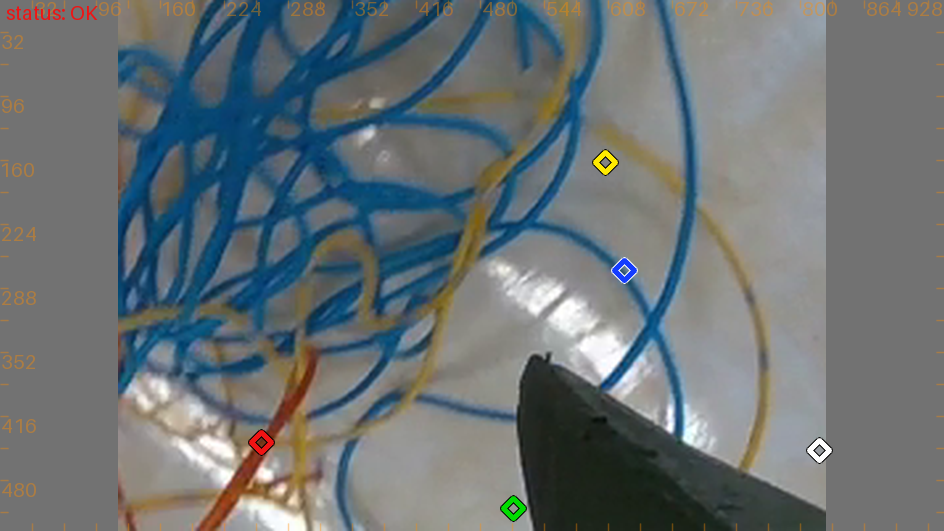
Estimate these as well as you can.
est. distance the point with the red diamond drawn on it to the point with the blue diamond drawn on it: 0.086m
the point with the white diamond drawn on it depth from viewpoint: 0.219m
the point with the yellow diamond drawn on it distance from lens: 0.202m
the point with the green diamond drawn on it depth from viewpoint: 0.229m
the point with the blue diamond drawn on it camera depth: 0.209m
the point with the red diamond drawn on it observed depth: 0.227m
